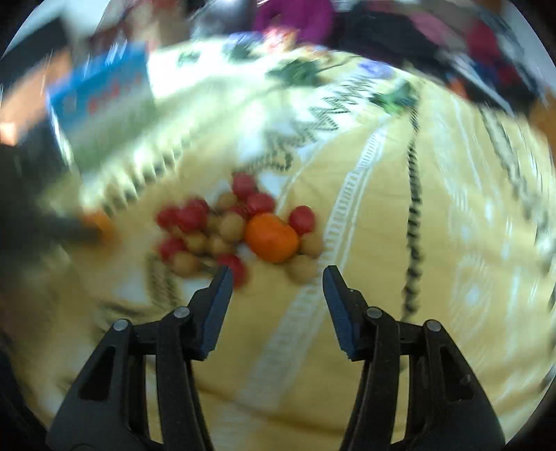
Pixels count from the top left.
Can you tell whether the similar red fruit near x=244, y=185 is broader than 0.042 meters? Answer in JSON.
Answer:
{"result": false}
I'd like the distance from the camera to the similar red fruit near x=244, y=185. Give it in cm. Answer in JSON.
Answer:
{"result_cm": 22.4}
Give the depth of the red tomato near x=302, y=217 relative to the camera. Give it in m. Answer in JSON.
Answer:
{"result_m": 0.199}
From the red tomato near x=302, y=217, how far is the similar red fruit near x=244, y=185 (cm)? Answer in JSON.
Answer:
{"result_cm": 7.2}
